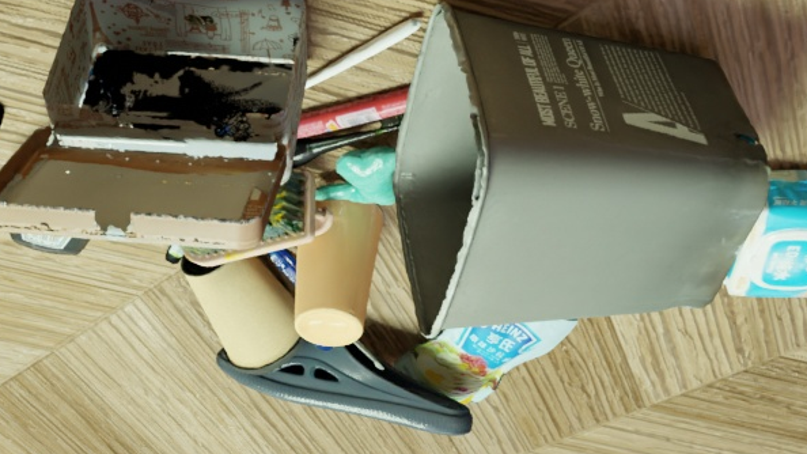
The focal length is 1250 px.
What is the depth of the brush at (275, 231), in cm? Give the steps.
Edge pixels: (186, 261), (314, 170)
Actual size across the view ≈ 13.5 cm
Apparent size = √((314 - 186)² + (261 - 170)²) = 157 px
Distance from the camera = focal length · actual size / apparent size = 1250 · 13.5 / 157 = 107.5 cm
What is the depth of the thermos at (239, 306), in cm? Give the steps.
Edge pixels: (183, 260), (294, 347)
Actual size across the view ≈ 13.3 cm
Apparent size = √((294 - 183)² + (347 - 260)²) = 141 px
Distance from the camera = focal length · actual size / apparent size = 1250 · 13.3 / 141 = 117.9 cm
